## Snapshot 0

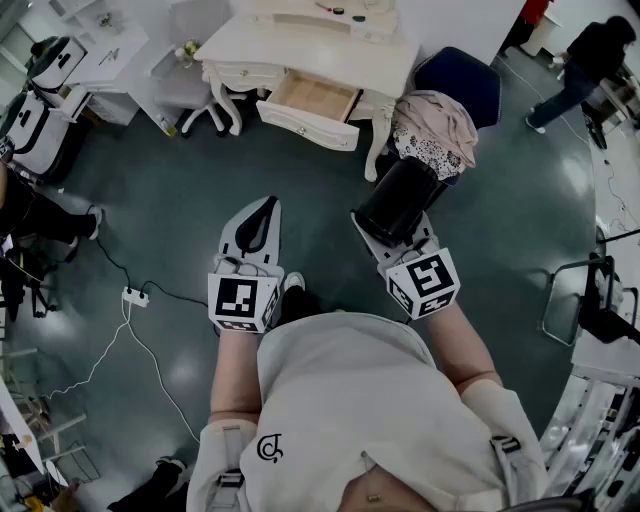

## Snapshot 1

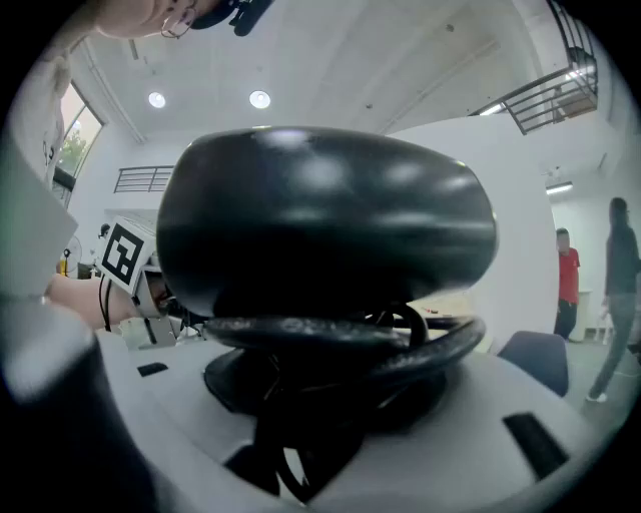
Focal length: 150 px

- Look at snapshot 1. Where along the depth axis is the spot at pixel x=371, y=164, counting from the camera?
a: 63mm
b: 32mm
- a
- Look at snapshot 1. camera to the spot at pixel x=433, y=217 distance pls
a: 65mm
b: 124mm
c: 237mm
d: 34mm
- a
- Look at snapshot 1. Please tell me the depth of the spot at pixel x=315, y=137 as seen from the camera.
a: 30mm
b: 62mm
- b
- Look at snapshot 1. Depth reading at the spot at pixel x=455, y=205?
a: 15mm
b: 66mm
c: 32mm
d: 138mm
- b
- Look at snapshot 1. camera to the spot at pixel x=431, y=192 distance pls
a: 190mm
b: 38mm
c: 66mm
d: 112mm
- c
